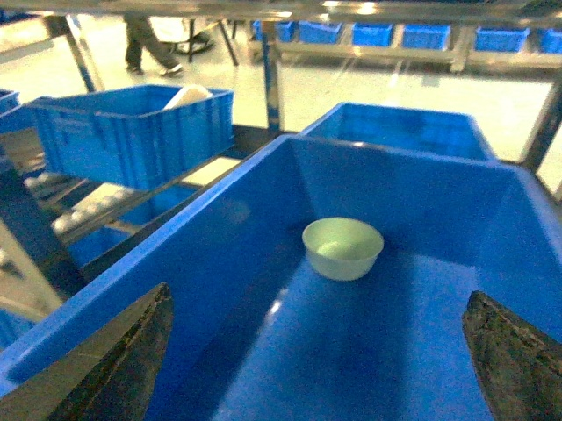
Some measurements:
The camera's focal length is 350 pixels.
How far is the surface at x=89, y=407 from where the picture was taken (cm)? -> It's 6.4 centimeters away.
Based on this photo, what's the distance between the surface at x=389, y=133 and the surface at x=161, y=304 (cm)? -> The distance is about 91.5 centimeters.
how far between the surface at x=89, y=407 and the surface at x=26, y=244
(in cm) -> 37.9 centimeters or so.
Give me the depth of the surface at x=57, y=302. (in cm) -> Estimated at 40.6 centimeters.
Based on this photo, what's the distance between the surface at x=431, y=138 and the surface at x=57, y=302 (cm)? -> It comes to 85.4 centimeters.
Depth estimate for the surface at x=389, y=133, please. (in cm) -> Maybe 91.8 centimeters.
